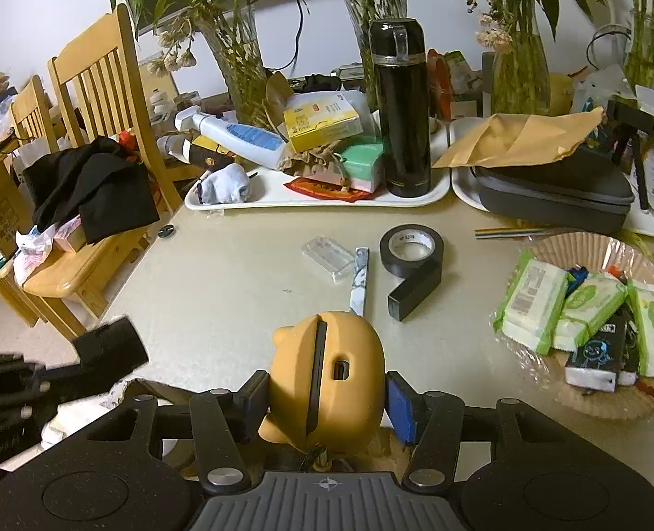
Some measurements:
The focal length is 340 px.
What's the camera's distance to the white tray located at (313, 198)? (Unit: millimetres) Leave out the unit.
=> 489
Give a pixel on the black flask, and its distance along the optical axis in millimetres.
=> (400, 107), 369 mm
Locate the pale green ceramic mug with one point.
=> Not in frame
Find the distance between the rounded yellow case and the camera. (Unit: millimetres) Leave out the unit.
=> 128
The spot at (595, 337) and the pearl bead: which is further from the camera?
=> Not in frame
